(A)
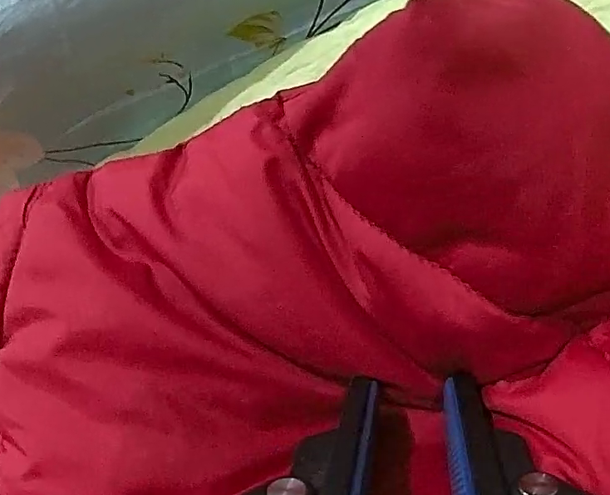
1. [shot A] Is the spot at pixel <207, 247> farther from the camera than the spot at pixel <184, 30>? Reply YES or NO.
NO.
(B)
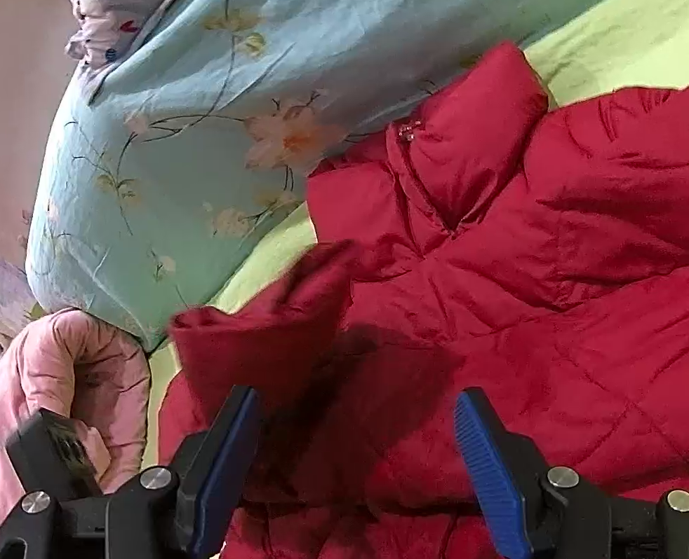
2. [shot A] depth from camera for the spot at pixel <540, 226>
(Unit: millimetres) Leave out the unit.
100
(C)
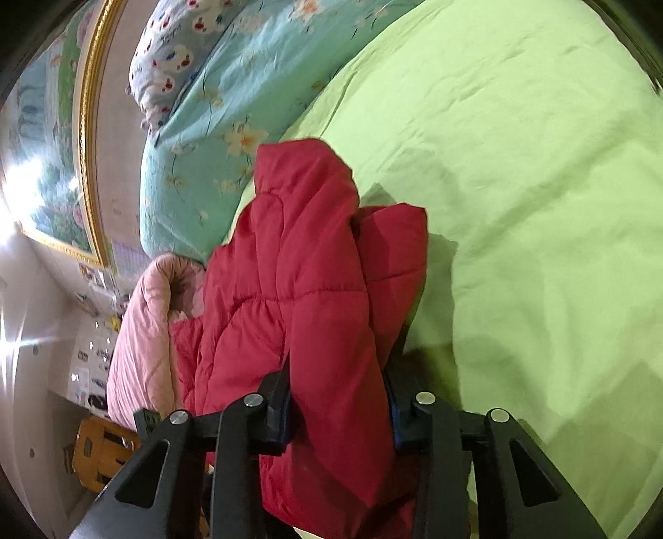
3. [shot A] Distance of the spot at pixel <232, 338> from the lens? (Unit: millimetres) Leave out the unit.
121
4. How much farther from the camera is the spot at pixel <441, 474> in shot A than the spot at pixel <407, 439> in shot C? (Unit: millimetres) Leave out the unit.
34
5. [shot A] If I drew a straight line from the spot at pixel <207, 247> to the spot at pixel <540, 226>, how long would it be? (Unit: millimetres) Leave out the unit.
77
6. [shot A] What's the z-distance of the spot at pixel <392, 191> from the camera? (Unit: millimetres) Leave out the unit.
107
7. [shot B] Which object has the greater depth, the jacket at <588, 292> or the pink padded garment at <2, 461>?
pink padded garment
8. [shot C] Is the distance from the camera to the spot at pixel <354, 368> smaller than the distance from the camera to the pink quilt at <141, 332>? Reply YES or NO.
YES.
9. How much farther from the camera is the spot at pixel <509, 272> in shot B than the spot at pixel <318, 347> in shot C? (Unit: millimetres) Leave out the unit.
139
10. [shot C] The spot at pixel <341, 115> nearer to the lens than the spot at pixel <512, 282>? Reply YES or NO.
NO.
